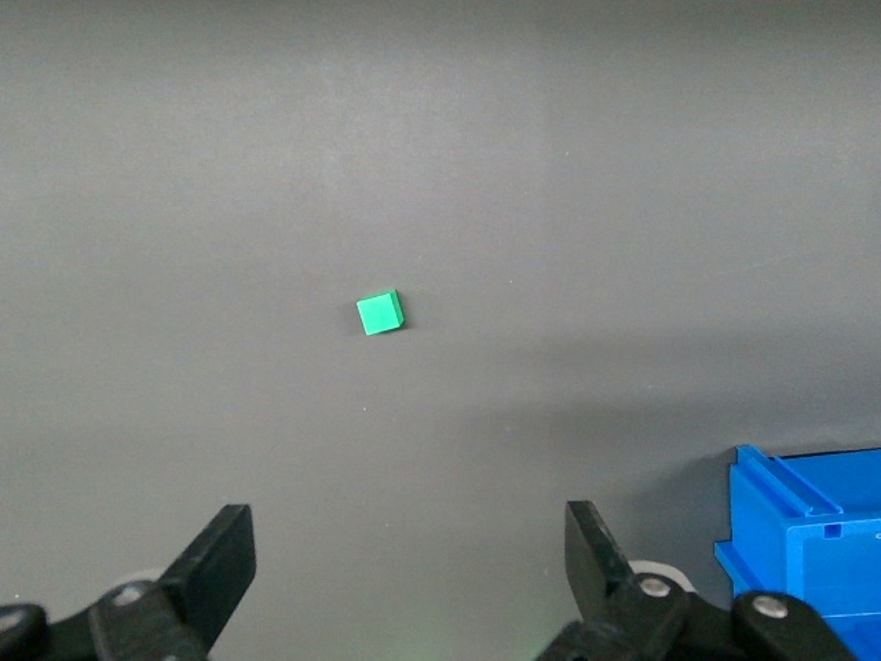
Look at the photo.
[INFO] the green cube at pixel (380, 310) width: 4.1 centimetres.
